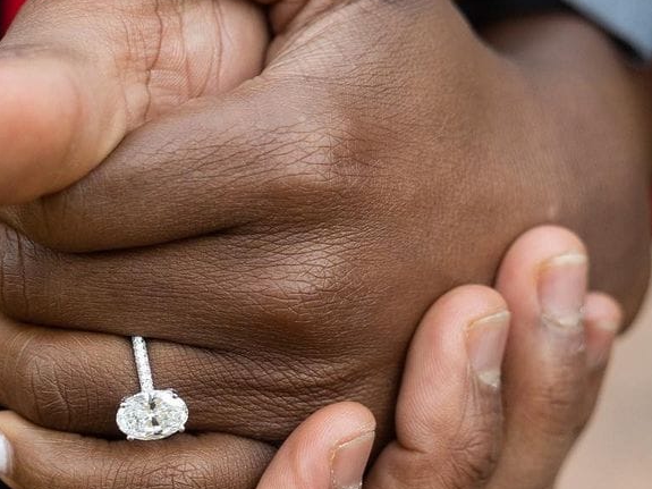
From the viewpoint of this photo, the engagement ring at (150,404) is 0.451 m away.
